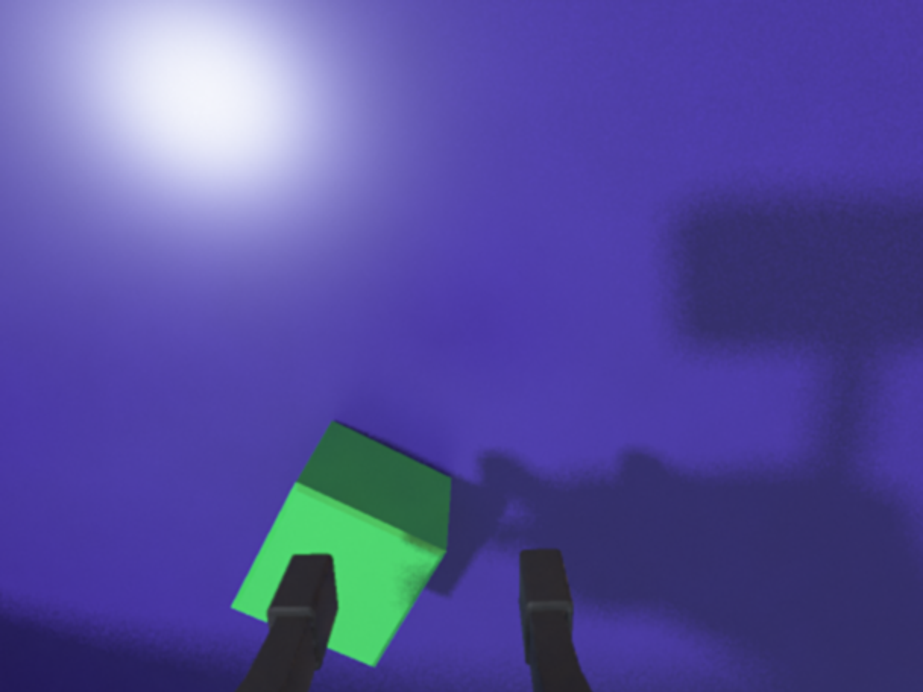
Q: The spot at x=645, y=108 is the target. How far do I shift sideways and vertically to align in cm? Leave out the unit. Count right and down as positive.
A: 6.0, -9.5
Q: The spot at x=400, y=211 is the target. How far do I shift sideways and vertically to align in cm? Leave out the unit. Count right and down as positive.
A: -1.2, -6.6
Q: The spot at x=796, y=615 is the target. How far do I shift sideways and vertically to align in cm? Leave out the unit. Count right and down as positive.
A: 13.1, 8.2
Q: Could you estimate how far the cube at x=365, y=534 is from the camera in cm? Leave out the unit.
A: 15.9
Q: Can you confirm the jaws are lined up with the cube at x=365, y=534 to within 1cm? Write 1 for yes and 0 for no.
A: 0
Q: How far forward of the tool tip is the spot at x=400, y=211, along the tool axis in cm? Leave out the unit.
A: 8.3
